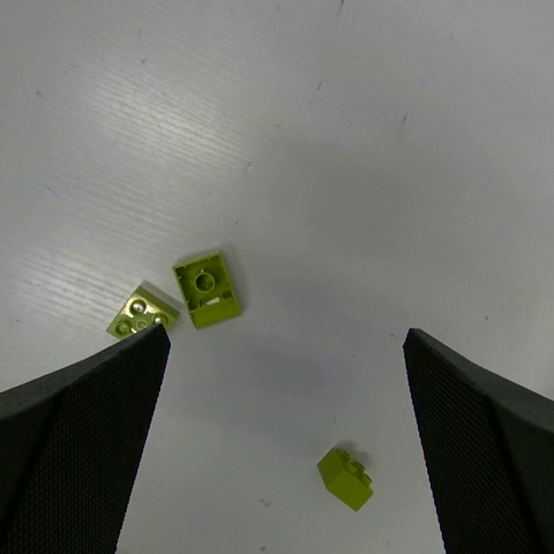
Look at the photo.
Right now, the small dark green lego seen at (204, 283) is 0.157 metres from the gripper tips.
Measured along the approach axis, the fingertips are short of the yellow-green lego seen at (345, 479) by 0.013 metres.
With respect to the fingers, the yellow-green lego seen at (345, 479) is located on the right.
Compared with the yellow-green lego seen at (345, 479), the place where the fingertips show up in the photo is higher.
